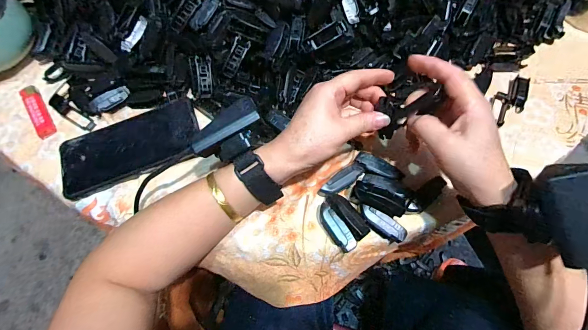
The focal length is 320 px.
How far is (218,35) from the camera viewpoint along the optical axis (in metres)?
0.383

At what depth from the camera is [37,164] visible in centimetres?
38.2

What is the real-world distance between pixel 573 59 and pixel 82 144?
639 mm

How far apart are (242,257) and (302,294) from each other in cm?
8.1

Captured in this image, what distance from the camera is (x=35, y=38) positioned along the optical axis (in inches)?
17.05

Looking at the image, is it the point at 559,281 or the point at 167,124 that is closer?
the point at 559,281

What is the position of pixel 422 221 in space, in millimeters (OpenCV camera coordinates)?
(139, 61, 345)

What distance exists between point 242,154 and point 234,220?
0.072m

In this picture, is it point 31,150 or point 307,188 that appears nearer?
point 307,188

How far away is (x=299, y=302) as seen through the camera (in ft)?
1.190

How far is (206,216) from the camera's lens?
1.009 ft

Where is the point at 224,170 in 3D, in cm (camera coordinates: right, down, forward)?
(-6.7, 0.6, 30.6)

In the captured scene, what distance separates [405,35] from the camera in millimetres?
397

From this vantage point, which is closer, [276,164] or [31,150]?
[276,164]

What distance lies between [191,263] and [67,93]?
28.9cm

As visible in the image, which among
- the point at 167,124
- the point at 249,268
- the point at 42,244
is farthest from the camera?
the point at 42,244

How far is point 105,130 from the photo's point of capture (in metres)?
0.386

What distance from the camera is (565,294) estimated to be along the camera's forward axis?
0.261m

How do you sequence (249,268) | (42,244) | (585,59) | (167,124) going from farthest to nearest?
(42,244) > (585,59) > (167,124) > (249,268)

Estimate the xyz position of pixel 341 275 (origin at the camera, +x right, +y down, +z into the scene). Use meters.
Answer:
(0.055, 0.130, 0.373)

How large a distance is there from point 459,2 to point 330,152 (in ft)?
0.927

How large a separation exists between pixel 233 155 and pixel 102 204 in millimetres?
184

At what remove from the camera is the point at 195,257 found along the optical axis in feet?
1.025
